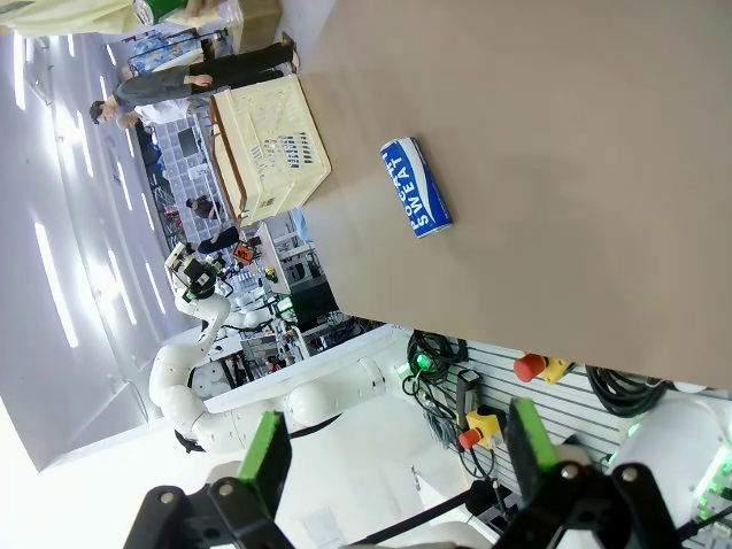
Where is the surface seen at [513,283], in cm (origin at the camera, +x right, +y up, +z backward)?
(16.9, -0.9, -45.9)

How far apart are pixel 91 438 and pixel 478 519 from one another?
224.7cm

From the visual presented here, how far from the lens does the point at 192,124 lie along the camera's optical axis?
432.3 cm

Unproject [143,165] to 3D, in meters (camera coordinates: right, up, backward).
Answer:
(-2.657, 1.304, -4.377)

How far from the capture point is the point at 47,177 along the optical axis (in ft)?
8.061

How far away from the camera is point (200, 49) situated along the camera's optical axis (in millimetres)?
2944

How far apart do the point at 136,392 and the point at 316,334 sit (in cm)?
155.6

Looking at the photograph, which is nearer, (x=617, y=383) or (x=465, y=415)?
(x=617, y=383)

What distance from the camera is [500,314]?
50.4cm

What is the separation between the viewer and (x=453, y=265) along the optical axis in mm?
564

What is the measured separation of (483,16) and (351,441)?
5.734 ft

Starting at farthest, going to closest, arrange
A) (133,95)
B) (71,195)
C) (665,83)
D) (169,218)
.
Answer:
(169,218), (71,195), (133,95), (665,83)

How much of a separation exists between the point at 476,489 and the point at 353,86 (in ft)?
2.536

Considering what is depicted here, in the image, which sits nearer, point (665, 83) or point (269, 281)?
point (665, 83)

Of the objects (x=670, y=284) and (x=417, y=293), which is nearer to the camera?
(x=670, y=284)

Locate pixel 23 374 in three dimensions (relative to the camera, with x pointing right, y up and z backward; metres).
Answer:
(-1.799, -0.512, -1.609)

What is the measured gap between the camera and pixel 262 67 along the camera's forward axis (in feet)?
8.165

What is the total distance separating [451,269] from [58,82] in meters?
4.095

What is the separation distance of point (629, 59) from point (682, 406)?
0.374 metres

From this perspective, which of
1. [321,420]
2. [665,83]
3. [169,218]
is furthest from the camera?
[169,218]

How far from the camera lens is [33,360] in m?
1.757

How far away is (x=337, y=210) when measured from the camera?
919 mm

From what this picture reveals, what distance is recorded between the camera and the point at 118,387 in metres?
2.676
